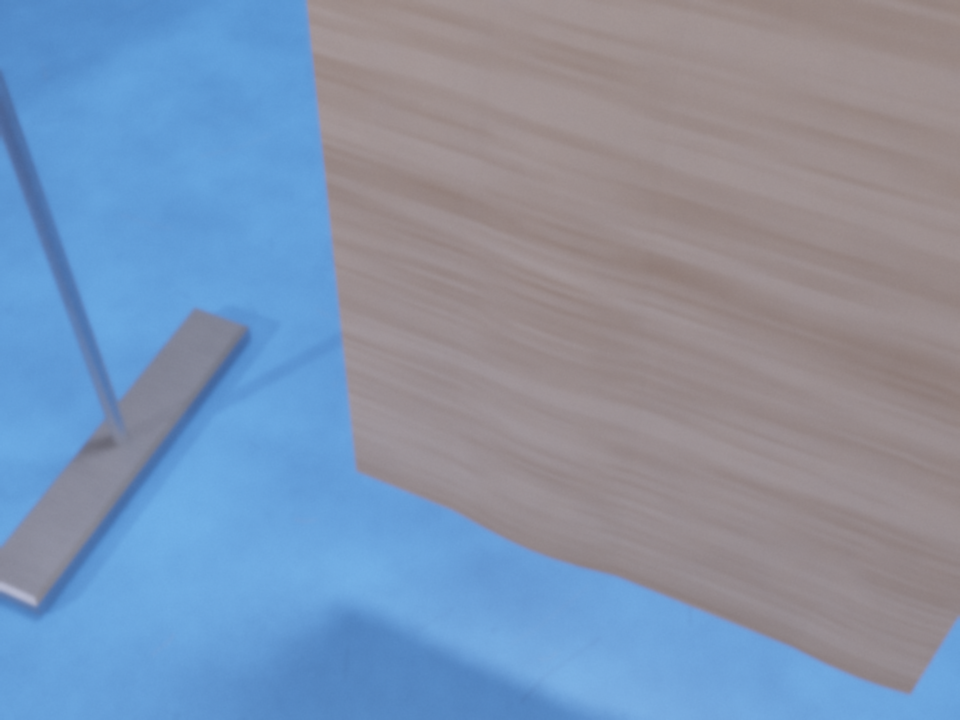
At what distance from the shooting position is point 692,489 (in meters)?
0.37

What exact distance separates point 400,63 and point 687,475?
0.15 m

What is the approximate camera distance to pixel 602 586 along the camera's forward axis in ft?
1.65

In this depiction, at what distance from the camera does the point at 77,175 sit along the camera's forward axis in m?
0.66

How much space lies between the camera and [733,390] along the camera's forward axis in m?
0.33

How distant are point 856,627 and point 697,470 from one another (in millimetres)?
74

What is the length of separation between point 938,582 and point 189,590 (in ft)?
0.95

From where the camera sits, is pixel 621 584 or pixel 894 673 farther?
pixel 621 584

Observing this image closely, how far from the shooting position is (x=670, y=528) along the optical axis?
1.266 ft

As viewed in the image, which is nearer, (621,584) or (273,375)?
(621,584)

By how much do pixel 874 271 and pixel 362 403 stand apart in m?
0.19

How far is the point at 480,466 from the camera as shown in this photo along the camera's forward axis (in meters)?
0.41

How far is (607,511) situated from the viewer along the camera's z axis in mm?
393

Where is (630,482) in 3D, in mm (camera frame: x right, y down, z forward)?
(46, 37, 378)

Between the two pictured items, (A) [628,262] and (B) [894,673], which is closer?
(A) [628,262]

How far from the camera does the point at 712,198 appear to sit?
0.940 ft

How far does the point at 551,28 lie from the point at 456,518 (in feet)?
0.95

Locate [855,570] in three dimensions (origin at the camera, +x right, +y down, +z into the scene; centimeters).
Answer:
(10.9, 6.1, 36.0)

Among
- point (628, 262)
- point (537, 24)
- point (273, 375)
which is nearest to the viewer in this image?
point (537, 24)

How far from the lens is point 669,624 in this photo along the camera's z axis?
493 millimetres

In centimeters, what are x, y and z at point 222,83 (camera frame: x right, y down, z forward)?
(-14.7, -15.8, 71.0)

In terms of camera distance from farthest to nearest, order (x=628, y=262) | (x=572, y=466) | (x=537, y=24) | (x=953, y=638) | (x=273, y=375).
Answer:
1. (x=273, y=375)
2. (x=953, y=638)
3. (x=572, y=466)
4. (x=628, y=262)
5. (x=537, y=24)

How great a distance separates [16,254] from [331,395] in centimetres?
18.7
